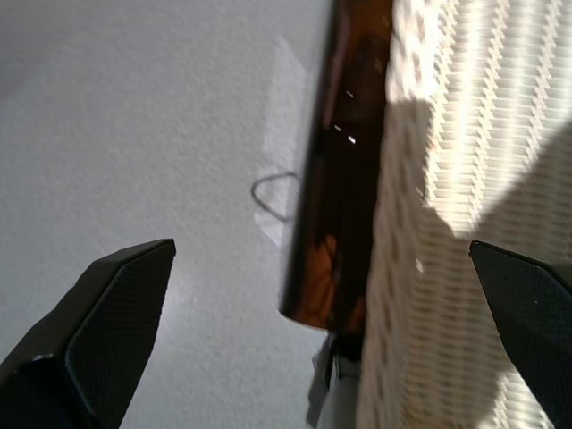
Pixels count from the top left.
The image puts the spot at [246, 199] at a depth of five hundred thirty-six millimetres.
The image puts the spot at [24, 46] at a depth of five hundred seventy-four millimetres.
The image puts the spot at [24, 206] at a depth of five hundred eighty-four millimetres.
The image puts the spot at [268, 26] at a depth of four hundred ninety-three millimetres.
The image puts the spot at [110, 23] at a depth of five hundred forty-one millimetres.
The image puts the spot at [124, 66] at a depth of five hundred thirty-nine millimetres.
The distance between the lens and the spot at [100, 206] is five hundred fifty-seven millimetres.
